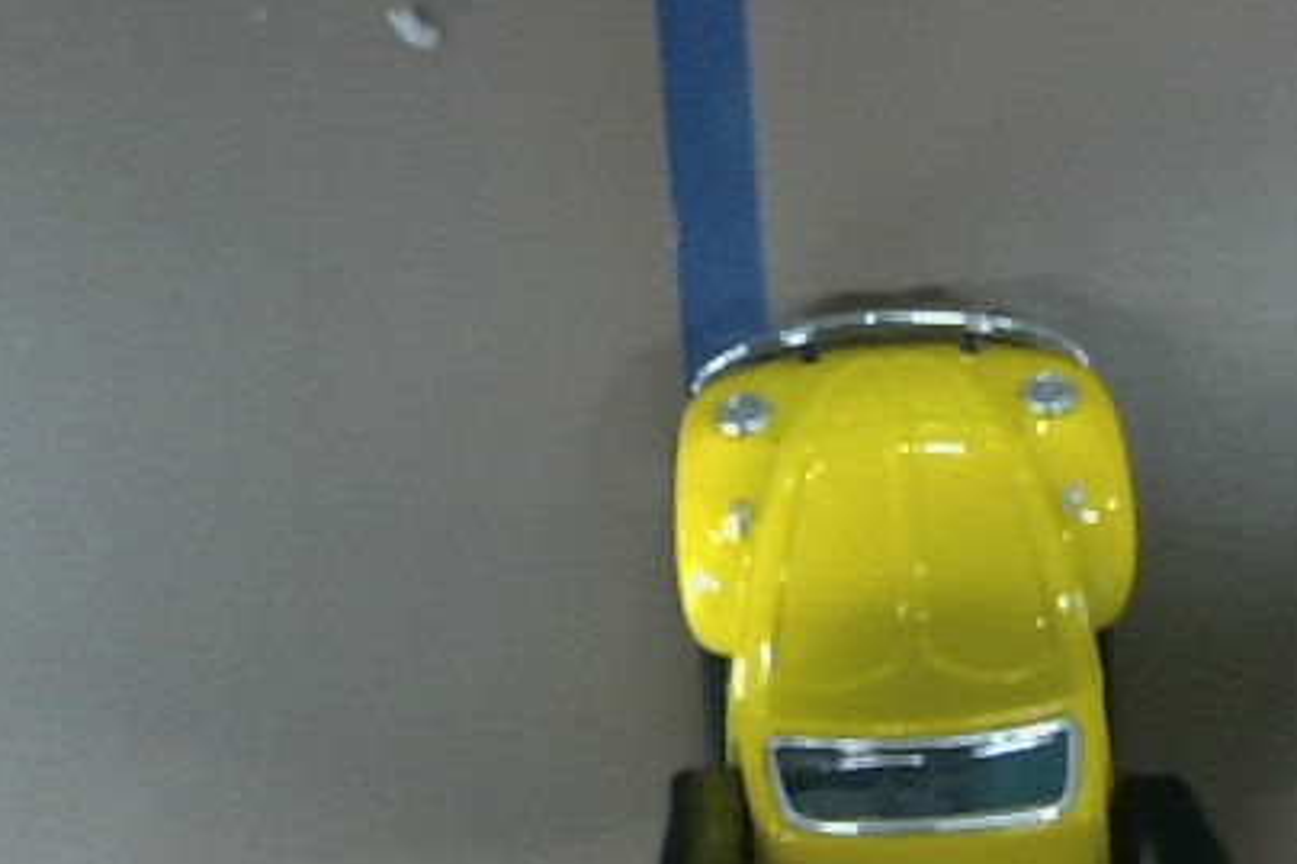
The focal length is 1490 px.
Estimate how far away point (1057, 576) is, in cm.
14.5
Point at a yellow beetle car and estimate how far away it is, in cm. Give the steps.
Location: (903, 476)
Endpoints: (725, 706), (1101, 701)
Span in the image = sqrt((1101 - 725)^2 + (706 - 701)^2) = 376 px
Real span ≈ 3.6 cm
Depth = focal length * real span / span in the image = 1490 * 3.6 / 376 = 14.3 cm
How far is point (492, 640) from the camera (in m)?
0.17
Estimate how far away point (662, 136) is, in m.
0.17
